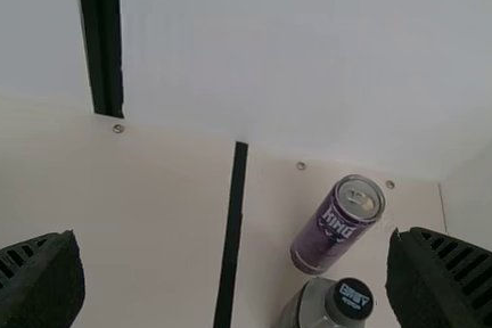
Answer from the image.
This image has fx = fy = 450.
Q1. The purple can width? Answer in a sentence.
A1. The purple can is roughly 0.052 metres across.

Q2. i need the depth for the black cap
Answer in a sentence.
A2. The range from the camera to the black cap is 0.386 metres.

